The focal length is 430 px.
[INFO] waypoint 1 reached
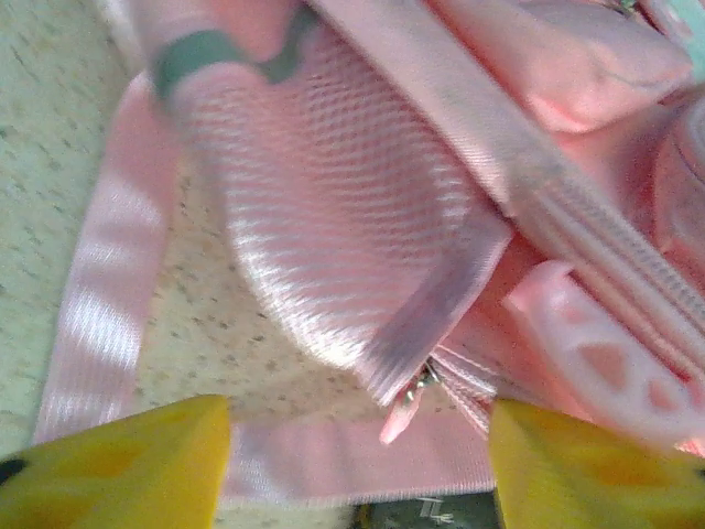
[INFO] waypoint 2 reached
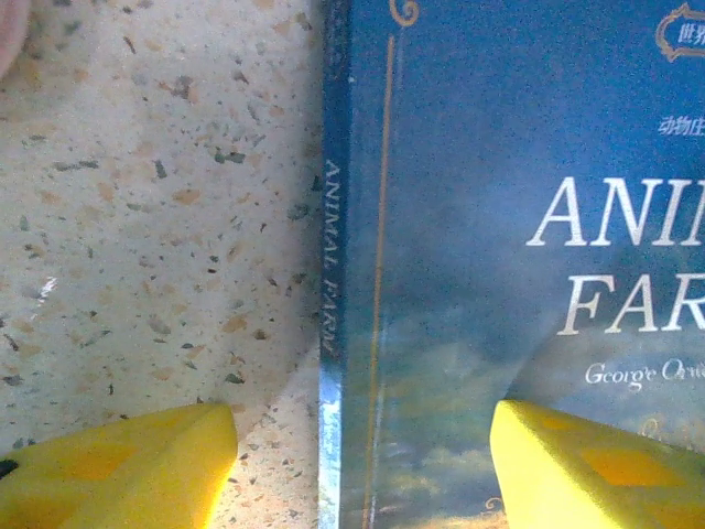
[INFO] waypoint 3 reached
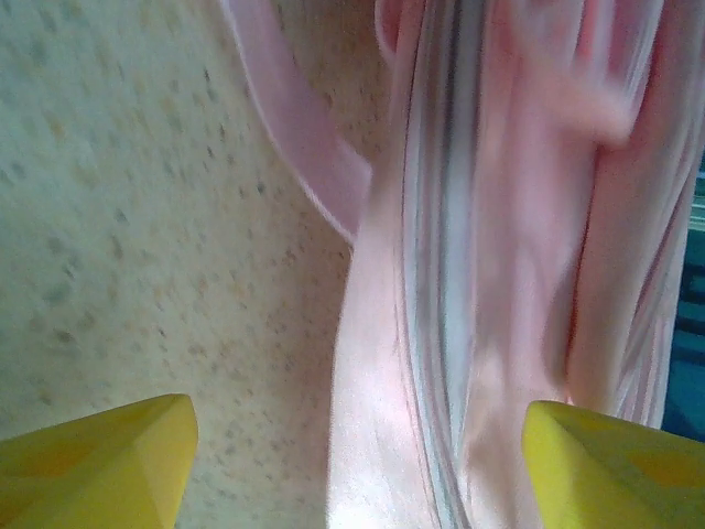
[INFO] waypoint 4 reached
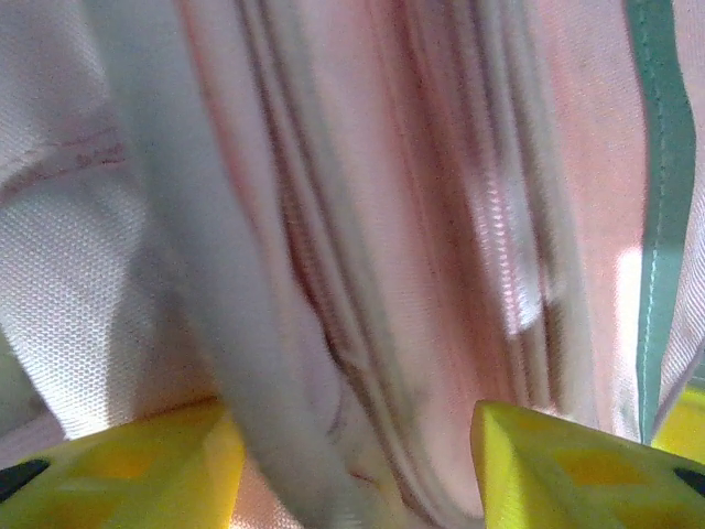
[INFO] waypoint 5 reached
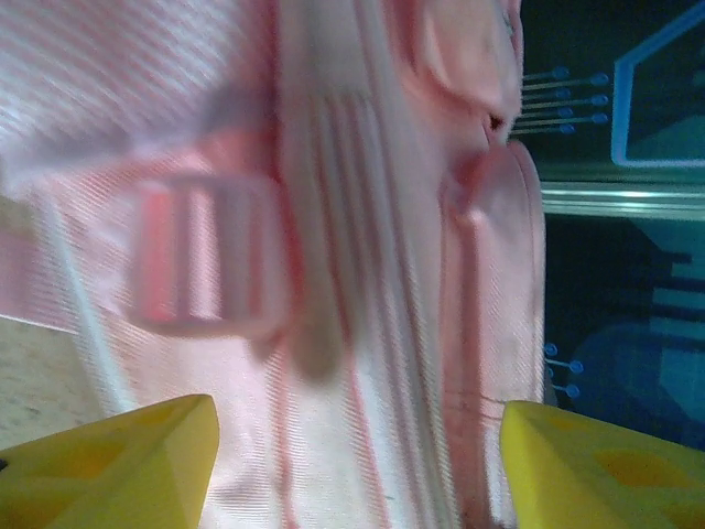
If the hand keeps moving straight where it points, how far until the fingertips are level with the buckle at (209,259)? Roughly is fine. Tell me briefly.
About 30 mm, forward only.
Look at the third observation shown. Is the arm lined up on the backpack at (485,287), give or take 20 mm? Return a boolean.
false
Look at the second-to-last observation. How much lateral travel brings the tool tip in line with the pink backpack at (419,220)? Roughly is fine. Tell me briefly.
Just about 12 mm right.
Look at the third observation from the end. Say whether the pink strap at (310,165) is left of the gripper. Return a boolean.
true
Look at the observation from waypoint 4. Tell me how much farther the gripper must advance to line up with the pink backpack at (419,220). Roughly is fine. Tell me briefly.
Estimated 17 mm.
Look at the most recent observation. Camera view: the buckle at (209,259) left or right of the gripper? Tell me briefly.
Left, that's it.
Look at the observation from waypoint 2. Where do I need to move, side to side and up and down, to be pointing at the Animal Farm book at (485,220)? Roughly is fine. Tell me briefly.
The move is 22 mm right and 46 mm up.
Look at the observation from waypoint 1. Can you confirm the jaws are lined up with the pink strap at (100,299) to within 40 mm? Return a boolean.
false
